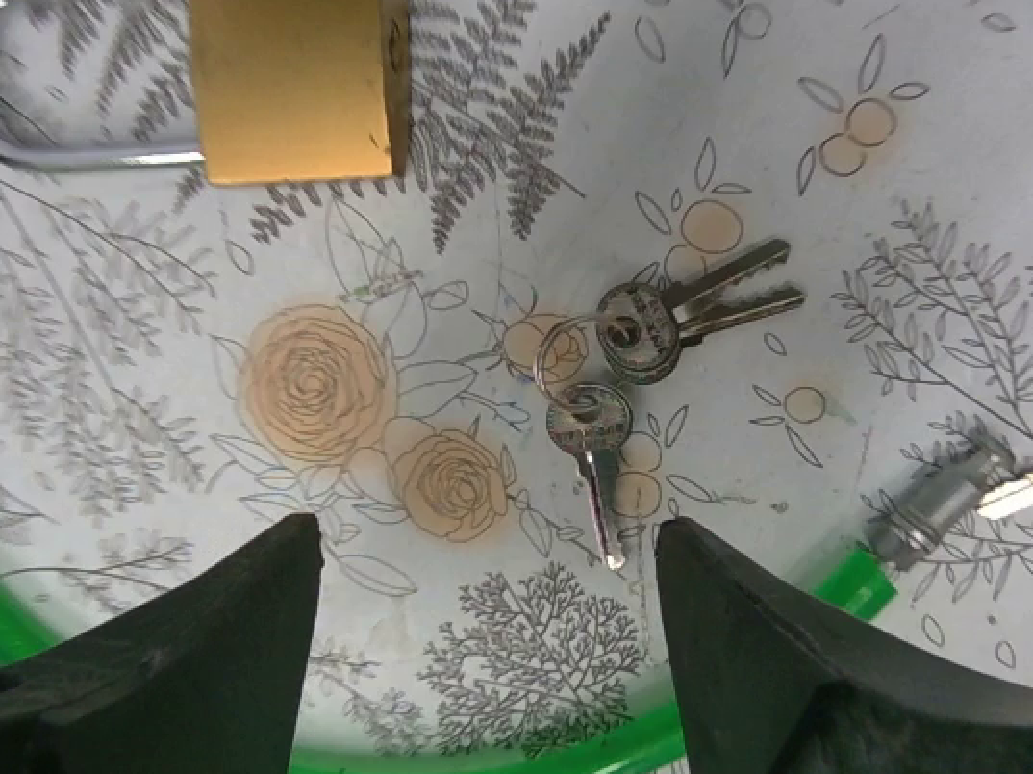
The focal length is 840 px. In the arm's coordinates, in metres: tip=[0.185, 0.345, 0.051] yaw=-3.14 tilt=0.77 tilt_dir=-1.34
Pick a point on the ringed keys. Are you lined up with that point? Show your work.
Ringed keys: pixel (626, 330)
Spot straight below the gripper: (533, 487)
Offset right in the picture ≈ 0.022 m
Offset up in the picture ≈ 0.036 m
Picture right, in the arm's axes = (cos(yaw), sin(yaw)) = (cos(-3.14), sin(-3.14)) = (-1.000, -0.002)
Picture up, in the arm's axes = (-sin(yaw), cos(yaw)) = (0.002, -1.000)
Move = offset right * picture right + offset up * picture up = 0.022 * (-1.000, -0.002) + 0.036 * (0.002, -1.000) = (-0.022, -0.036) m
New position = tip + move = (0.185, 0.345) + (-0.022, -0.036) = (0.163, 0.309) m
Length of the move = sqrt((-0.022)^2 + (-0.036)^2) = 0.042 m
Lined up (within 0.02 m)? 0.042 >= 0.02, so no
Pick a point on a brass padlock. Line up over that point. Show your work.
Brass padlock: pixel (295, 70)
Spot straight below the gripper: (533, 487)
Offset right in the picture ≈ -0.047 m
Offset up in the picture ≈ 0.091 m
Picture right, in the arm's axes = (cos(yaw), sin(yaw)) = (cos(-3.14), sin(-3.14)) = (-1.000, -0.002)
Picture up, in the arm's axes = (-sin(yaw), cos(yaw)) = (0.002, -1.000)
Move = offset right * picture right + offset up * picture up = -0.047 * (-1.000, -0.002) + 0.091 * (0.002, -1.000) = (0.047, -0.091) m
New position = tip + move = (0.185, 0.345) + (0.047, -0.091) = (0.232, 0.254) m
Length of the move = sqrt(0.047^2 + (-0.091)^2) = 0.102 m
Already lined up (within 0.02 m)? 0.102 >= 0.02, so no
